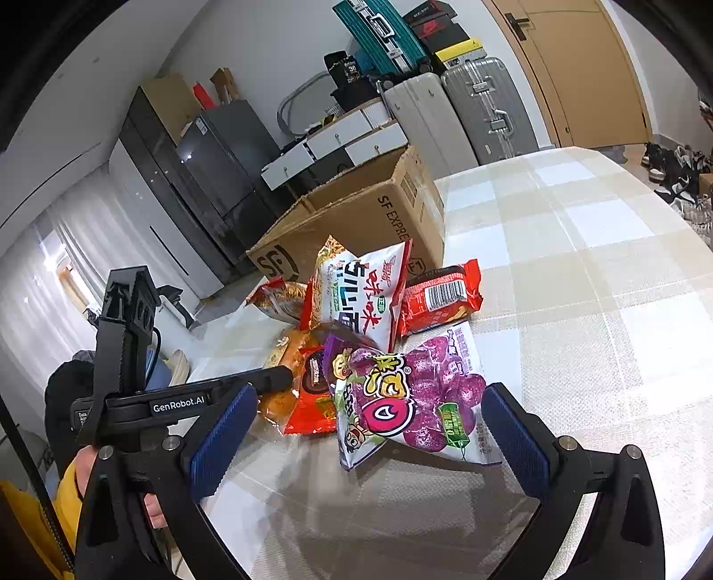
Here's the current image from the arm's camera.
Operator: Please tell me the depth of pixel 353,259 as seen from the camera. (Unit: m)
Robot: 0.179 meters
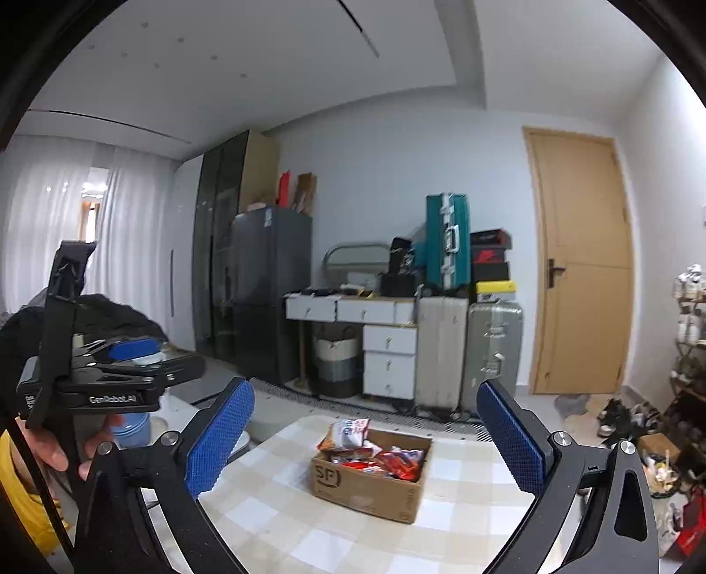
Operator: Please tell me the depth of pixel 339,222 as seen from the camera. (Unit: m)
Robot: 2.319 meters
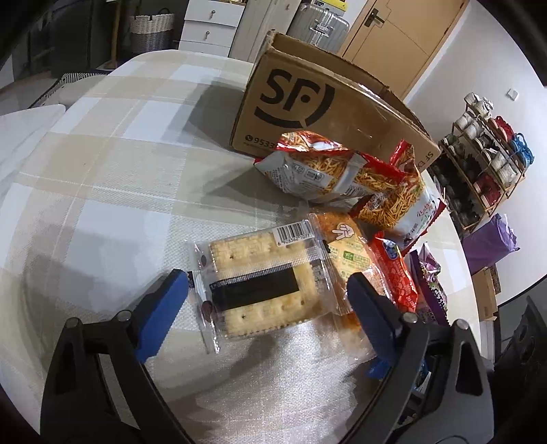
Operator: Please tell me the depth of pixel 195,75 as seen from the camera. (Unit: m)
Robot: 0.276 meters
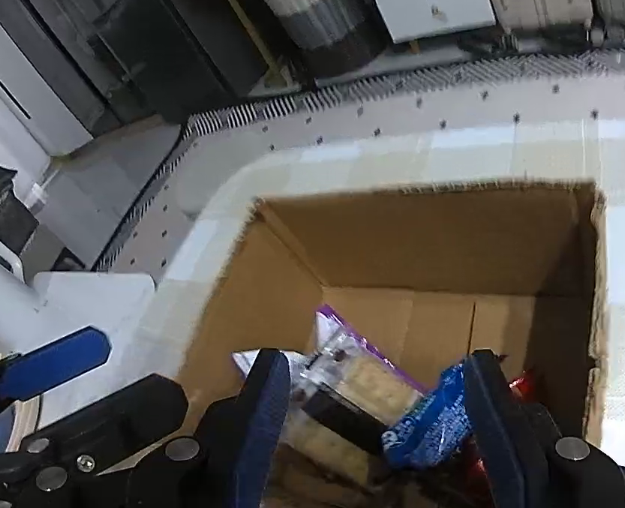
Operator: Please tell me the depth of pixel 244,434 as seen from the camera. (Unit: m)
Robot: 0.085 meters
